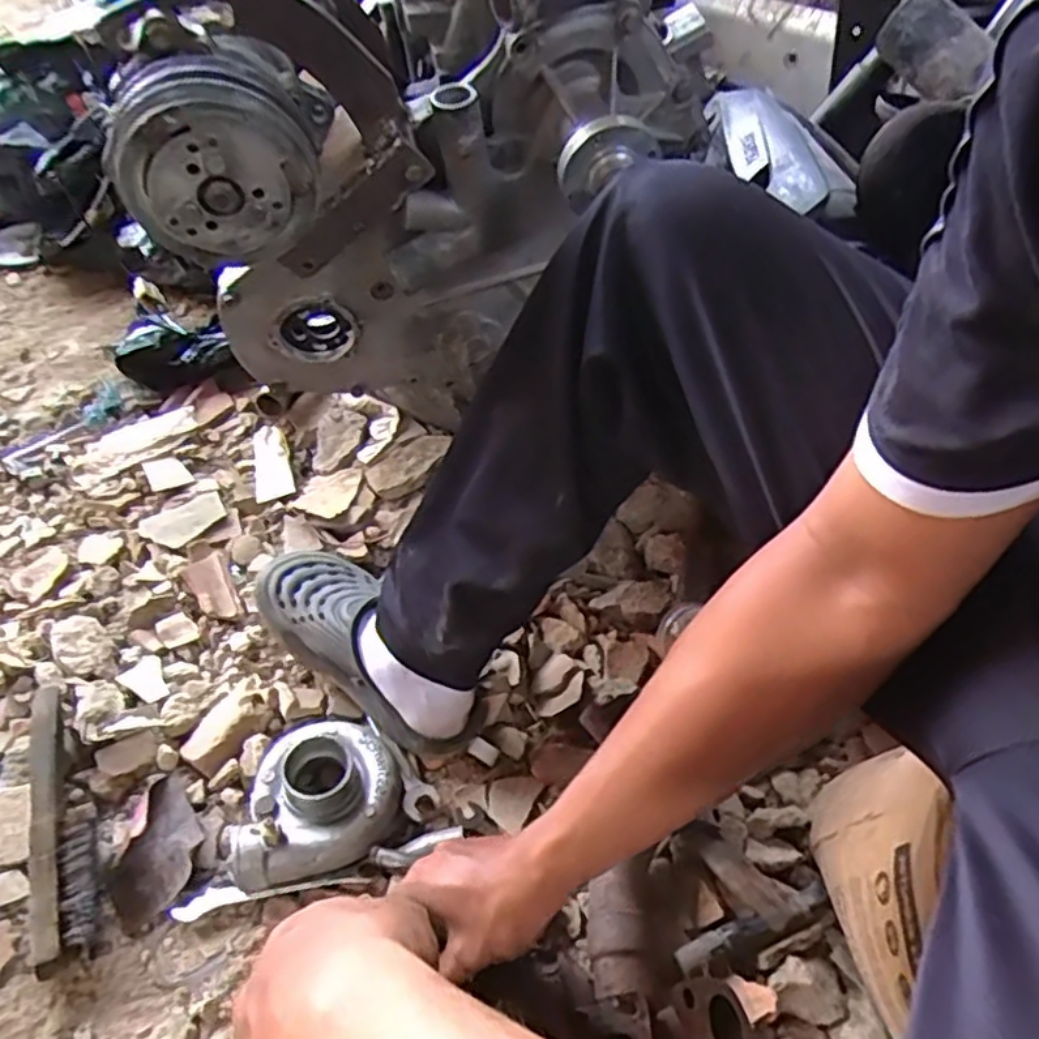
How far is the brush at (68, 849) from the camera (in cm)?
63.4
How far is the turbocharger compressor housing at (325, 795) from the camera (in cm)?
66.5
